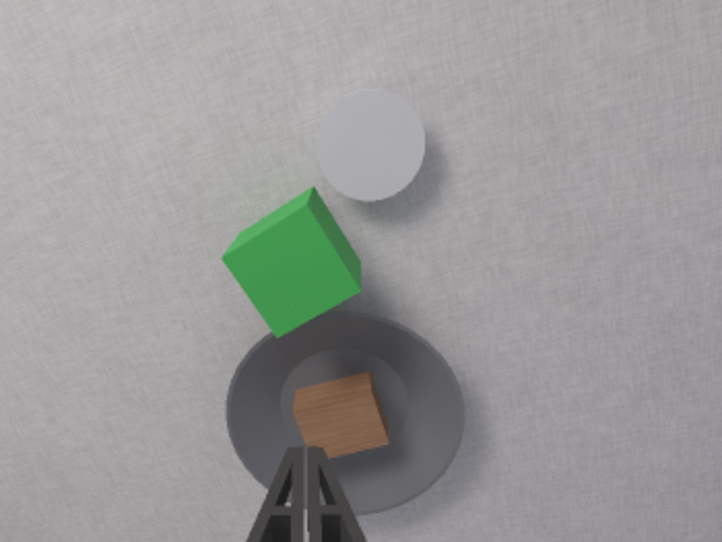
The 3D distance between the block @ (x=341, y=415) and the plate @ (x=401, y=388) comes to 2 in.
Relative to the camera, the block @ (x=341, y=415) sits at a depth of 15 in.
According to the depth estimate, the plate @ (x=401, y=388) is 16 in from the camera.
